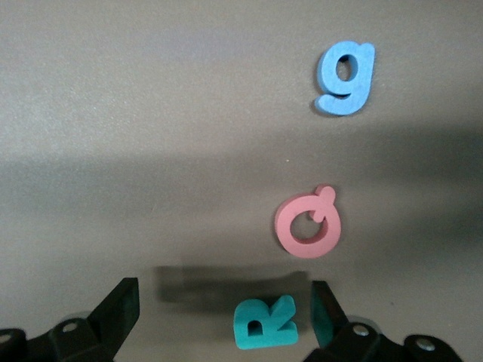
distance camera the small pink letter
Depth: 14.4 cm.
Can I get the width of the small pink letter?
Close to 3.2 cm.
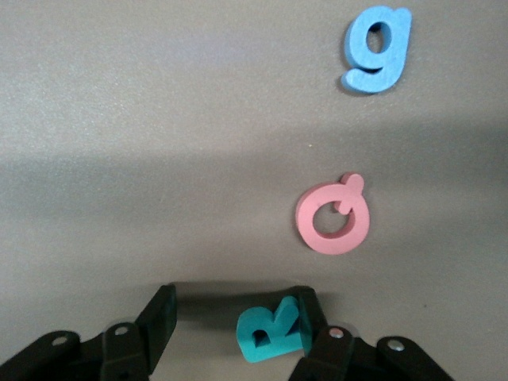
distance camera the small pink letter
Depth: 13.5 cm.
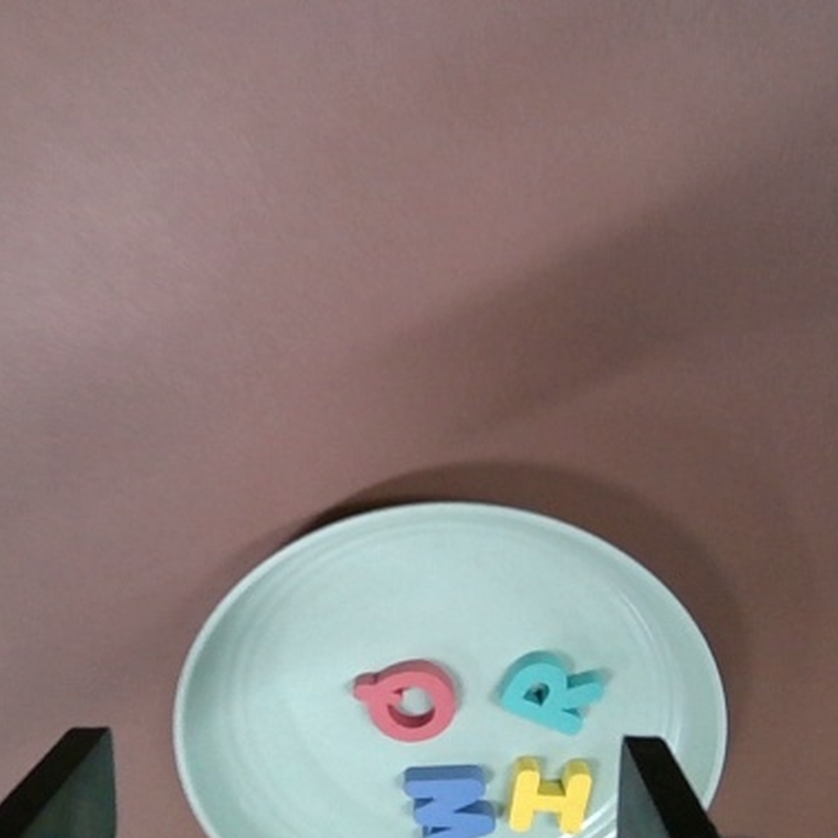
distance camera the small pink letter
Depth: 31.7 cm.
